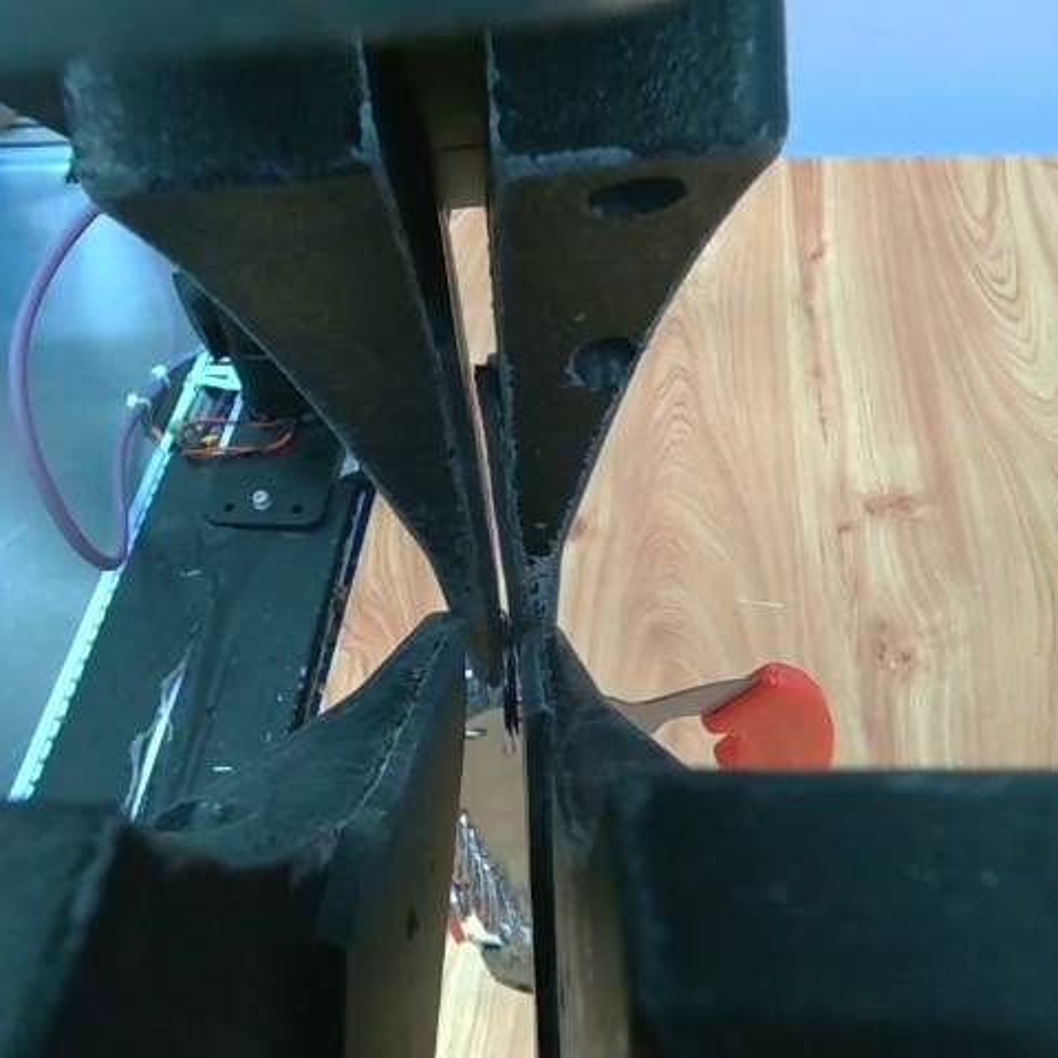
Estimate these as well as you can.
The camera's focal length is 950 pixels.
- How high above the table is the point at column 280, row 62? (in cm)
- Its height is 38.4 cm.
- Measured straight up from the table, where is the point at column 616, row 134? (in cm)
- Its height is 37.8 cm.
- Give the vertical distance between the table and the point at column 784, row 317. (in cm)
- Its height is 0.0 cm.
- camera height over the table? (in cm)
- It's 41.4 cm up.
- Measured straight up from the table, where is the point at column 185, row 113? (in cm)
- Its height is 38.2 cm.
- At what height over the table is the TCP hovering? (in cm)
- I'd estimate 28.5 cm.
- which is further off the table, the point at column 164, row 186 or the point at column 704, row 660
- The point at column 164, row 186 is higher.
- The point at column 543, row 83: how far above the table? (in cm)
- It's 38.1 cm up.
